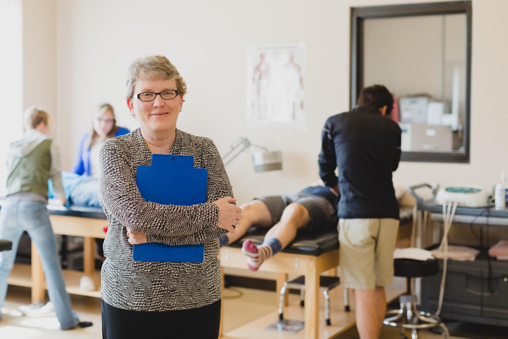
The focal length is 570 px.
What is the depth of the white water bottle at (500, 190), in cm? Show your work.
Edge pixels: (502, 169), (502, 209)
Actual span across the view ≈ 22.8 cm
Apparent span = 209 - 169 = 40 px
Depth = focal length * actual span / apparent span = 570 * 22.8 / 40 = 324.9 cm
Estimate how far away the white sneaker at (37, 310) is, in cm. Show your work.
Edge pixels: (18, 309), (53, 306)
Actual span across the view ≈ 22.6 cm
Apparent span = sqrt((53 - 18)^2 + (309 - 306)^2) = 35 px
Depth = focal length * actual span / apparent span = 570 * 22.6 / 35 = 368.1 cm
